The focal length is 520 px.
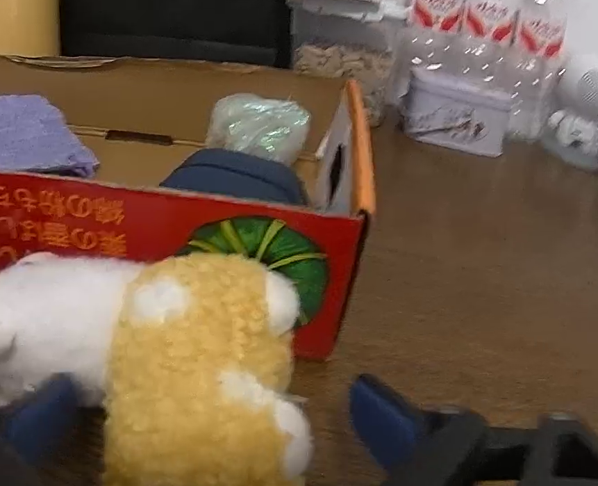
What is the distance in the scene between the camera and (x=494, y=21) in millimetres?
514

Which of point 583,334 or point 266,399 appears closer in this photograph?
point 266,399

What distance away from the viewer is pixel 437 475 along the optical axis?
0.234 feet

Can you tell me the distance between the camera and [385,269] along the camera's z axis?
0.29m

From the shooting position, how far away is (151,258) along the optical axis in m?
0.19

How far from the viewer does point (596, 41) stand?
54.3 centimetres

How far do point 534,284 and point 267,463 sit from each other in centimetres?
25.2

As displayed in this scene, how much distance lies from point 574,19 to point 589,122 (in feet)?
0.43

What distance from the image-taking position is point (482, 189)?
1.400 ft

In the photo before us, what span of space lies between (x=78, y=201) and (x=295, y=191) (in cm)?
12.0

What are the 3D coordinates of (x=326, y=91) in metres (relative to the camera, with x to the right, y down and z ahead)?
(0.023, -0.114, 0.379)

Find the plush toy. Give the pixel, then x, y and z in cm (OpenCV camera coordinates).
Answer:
[187,356], at (-3.0, 3.1, 13.5)

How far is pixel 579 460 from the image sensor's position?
7.9 cm

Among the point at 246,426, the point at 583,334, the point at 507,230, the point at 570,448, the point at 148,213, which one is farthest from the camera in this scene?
the point at 507,230

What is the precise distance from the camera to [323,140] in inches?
15.68

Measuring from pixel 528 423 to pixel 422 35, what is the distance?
0.46m

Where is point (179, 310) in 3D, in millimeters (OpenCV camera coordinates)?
(-35, 20, 147)

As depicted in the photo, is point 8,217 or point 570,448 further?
point 8,217
